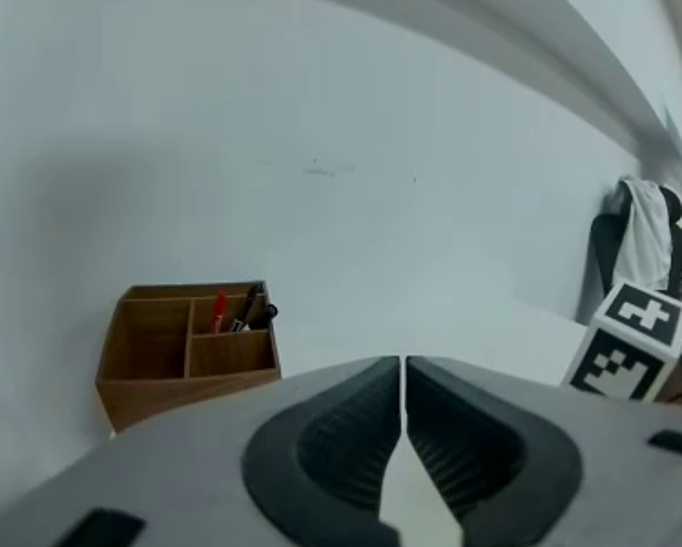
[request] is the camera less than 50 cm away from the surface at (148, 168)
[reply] Yep.
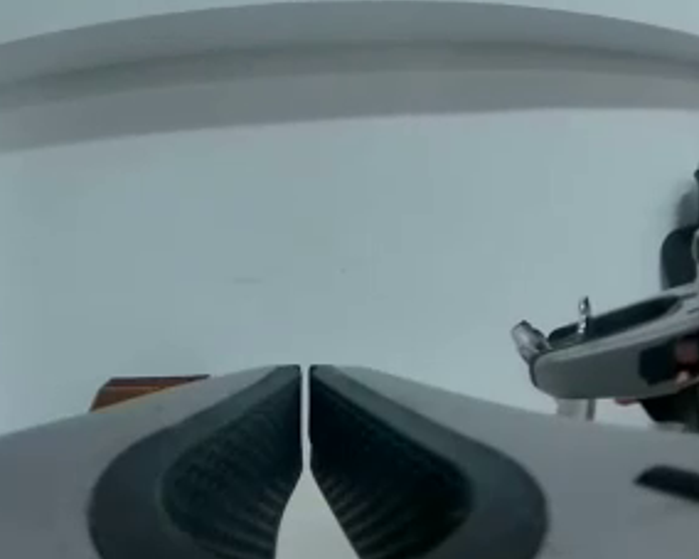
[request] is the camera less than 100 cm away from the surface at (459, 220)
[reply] Yep.
